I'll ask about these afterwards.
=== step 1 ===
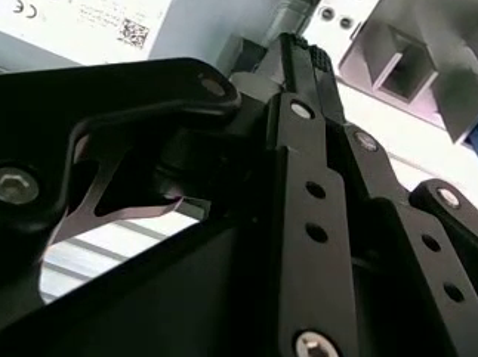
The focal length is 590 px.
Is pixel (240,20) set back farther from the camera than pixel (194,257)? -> yes
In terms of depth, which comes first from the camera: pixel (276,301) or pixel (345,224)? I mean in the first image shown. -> pixel (276,301)
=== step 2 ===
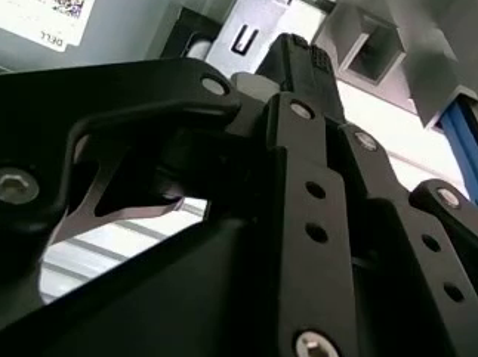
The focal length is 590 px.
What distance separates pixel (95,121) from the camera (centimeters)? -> ~9.2 cm
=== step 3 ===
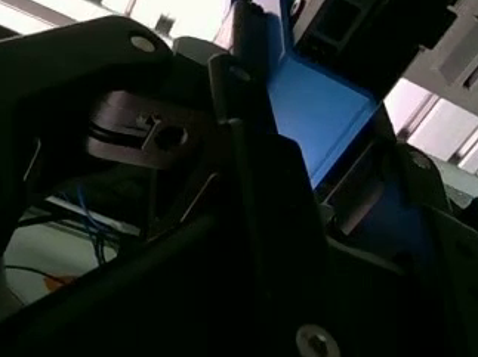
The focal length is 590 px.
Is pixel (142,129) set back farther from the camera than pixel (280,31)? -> no
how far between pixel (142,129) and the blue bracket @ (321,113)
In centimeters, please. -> ~4.0 cm
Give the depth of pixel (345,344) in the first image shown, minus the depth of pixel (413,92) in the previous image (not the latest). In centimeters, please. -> -32.0 cm
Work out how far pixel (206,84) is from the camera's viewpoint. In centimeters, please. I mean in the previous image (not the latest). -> ~11.6 cm
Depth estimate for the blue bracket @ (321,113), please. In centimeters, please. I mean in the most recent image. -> ~12.6 cm
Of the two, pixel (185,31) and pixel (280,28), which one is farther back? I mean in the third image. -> pixel (185,31)
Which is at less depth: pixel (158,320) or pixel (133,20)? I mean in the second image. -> pixel (158,320)
